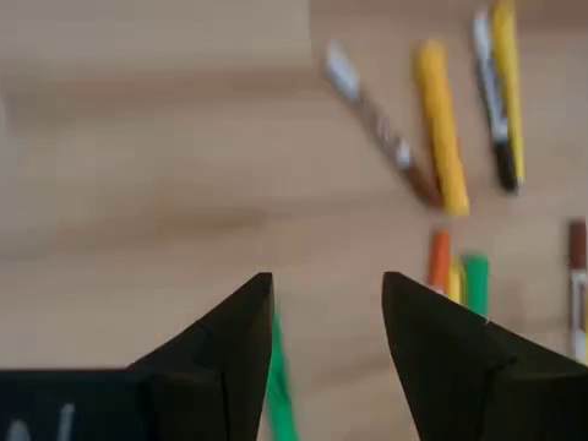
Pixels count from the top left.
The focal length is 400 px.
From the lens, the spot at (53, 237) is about 225 mm away.
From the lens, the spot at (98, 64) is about 220 mm away.
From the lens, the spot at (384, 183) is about 286 mm away.
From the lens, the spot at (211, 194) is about 249 mm away.
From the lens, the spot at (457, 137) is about 300 mm away.
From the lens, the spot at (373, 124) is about 276 mm away.
